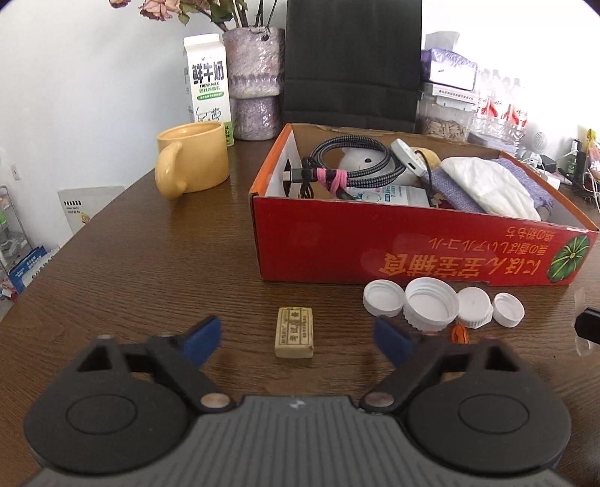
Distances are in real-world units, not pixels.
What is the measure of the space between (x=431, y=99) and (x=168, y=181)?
0.46 m

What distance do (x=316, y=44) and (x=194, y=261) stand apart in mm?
448

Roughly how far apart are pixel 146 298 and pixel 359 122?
1.546 ft

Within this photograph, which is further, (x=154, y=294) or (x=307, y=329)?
(x=154, y=294)

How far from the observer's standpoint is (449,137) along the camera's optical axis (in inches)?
18.26

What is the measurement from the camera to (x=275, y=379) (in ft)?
0.48

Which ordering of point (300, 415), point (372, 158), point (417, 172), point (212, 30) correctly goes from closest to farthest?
point (300, 415)
point (417, 172)
point (372, 158)
point (212, 30)

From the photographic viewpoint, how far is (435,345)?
0.09 m

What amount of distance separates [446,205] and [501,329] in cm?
12.5

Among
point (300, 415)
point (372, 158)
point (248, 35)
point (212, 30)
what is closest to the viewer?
point (300, 415)

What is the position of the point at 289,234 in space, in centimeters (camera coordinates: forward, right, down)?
(18.0, -0.6, -1.0)

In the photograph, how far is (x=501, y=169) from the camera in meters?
0.23

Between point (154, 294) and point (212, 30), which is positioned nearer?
point (154, 294)

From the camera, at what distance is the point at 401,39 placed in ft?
1.23

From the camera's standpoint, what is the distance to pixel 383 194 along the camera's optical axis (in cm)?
23.3

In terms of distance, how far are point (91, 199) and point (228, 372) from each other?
3.331 feet

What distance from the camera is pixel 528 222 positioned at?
15.5cm

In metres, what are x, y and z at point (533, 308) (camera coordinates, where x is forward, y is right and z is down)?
(0.176, 0.205, 0.051)

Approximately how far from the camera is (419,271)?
192 millimetres

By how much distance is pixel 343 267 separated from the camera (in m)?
0.20

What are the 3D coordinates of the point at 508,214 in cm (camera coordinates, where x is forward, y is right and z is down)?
(19.5, 18.6, -3.2)

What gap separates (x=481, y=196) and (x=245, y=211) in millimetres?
241

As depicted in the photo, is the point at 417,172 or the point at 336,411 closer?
the point at 336,411
